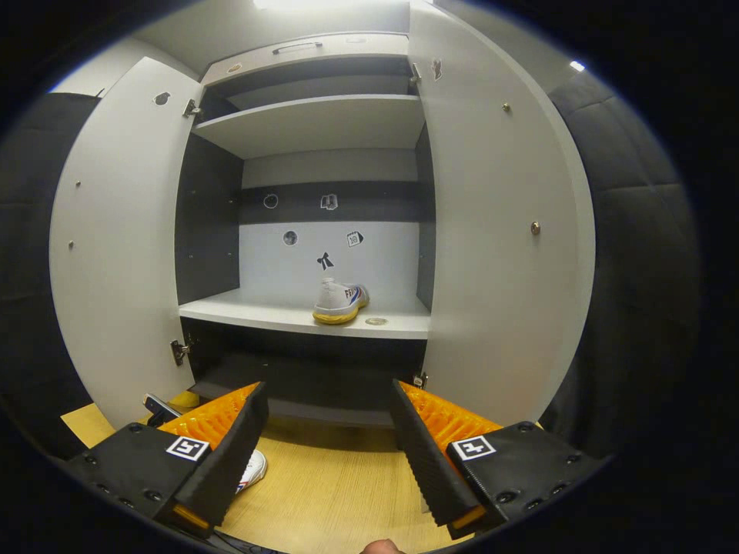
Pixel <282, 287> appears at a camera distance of 62.6 cm.
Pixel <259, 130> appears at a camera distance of 41.2 cm.
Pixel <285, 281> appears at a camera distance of 62.4 cm.
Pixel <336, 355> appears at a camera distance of 61.4 cm.
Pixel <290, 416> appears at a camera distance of 35.4 cm.
